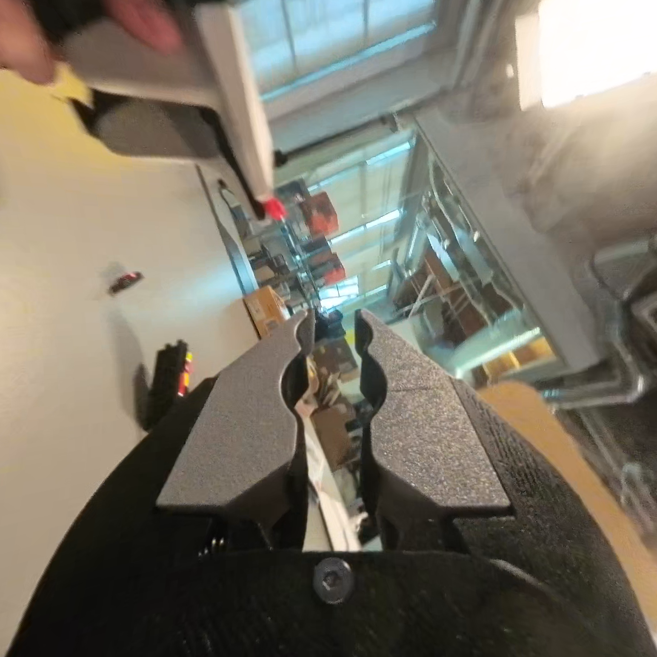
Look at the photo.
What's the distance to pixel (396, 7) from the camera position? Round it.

I'd estimate 120 in.

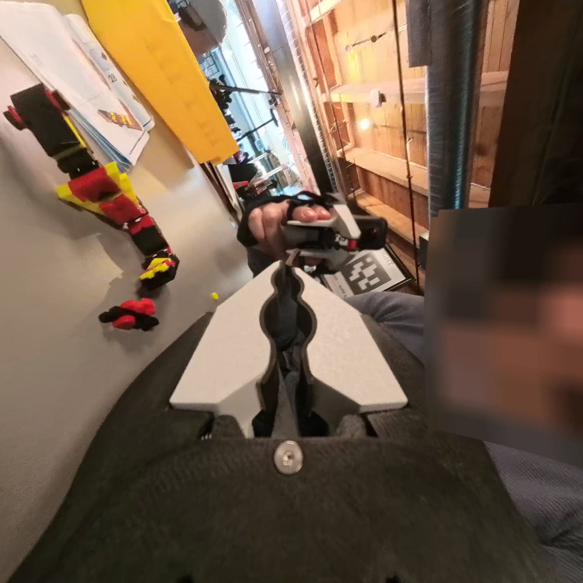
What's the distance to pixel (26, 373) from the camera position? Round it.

I'd estimate 3 in.

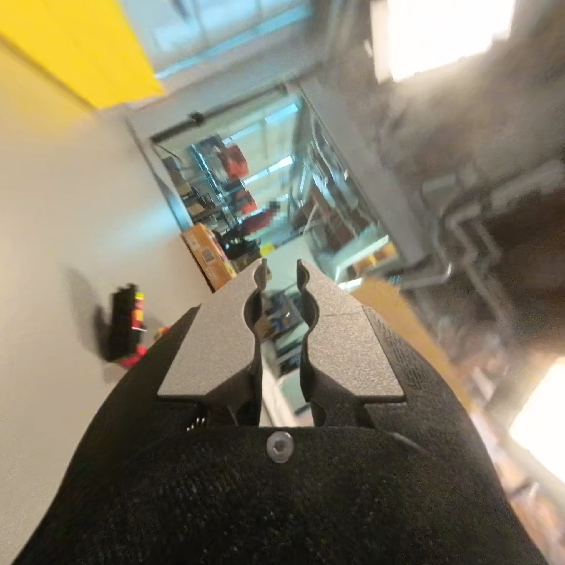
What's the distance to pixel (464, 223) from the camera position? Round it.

I'd estimate 102 in.

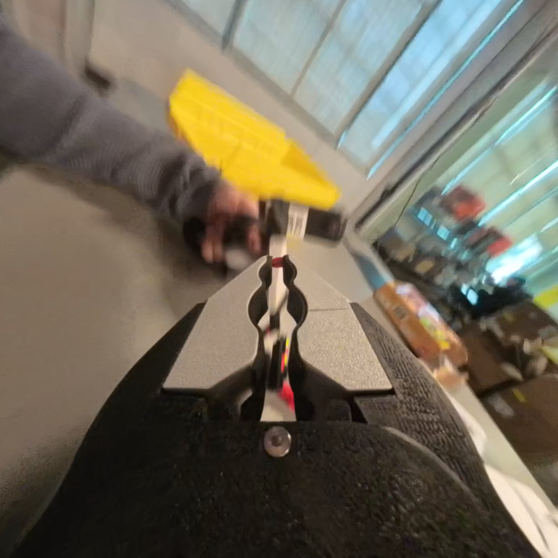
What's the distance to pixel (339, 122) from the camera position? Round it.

I'd estimate 110 in.

